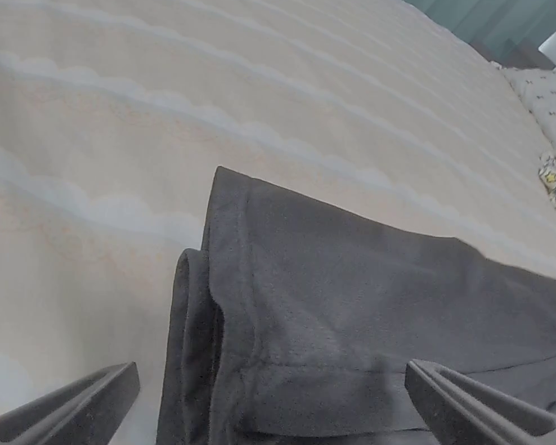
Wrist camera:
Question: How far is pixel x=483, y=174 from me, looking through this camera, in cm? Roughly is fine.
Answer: Roughly 31 centimetres.

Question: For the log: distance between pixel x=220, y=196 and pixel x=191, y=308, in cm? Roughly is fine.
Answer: About 6 centimetres, straight-line.

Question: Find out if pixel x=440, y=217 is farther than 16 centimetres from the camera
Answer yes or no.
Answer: Yes.

